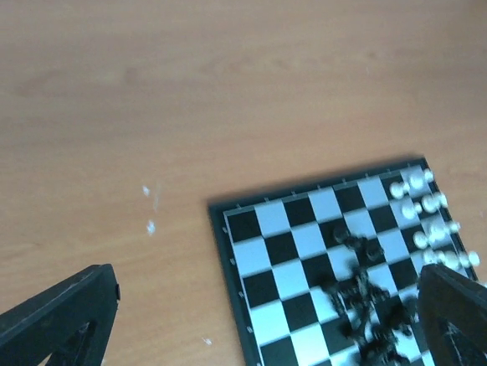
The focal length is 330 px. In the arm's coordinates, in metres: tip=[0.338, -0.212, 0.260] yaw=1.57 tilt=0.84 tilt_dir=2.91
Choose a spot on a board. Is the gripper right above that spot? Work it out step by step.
Board: pixel (279, 250)
Spot straight below the gripper: (204, 292)
Offset right in the picture ~ 0.073 m
Offset up in the picture ~ 0.040 m
Picture right, in the arm's axes = (cos(yaw), sin(yaw)) = (cos(1.57), sin(1.57)) = (0.001, 1.000)
Picture up, in the arm's axes = (-sin(yaw), cos(yaw)) = (-1.000, 0.001)
Move = offset right * picture right + offset up * picture up = 0.073 * (0.001, 1.000) + 0.040 * (-1.000, 0.001) = (-0.040, 0.073) m
Goal = tip + move = (0.338, -0.212) + (-0.040, 0.073) = (0.298, -0.139) m
Distance to move = sqrt((-0.040)**2 + 0.073**2) = 0.083 m
Lined up (within 0.02 m)? 0.083 >= 0.02, so no
